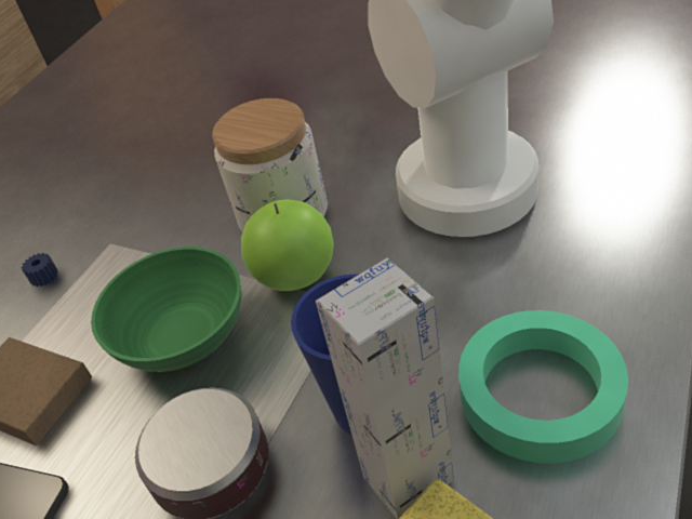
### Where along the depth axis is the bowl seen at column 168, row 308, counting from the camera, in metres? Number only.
0.623

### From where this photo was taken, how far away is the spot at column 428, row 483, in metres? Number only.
0.461

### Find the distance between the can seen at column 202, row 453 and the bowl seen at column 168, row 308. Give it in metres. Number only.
0.176

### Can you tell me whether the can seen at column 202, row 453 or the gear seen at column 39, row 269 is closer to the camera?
can

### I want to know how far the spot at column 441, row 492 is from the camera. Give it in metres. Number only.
0.446

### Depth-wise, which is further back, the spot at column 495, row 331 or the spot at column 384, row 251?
spot at column 384, row 251

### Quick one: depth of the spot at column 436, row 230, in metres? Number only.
0.638

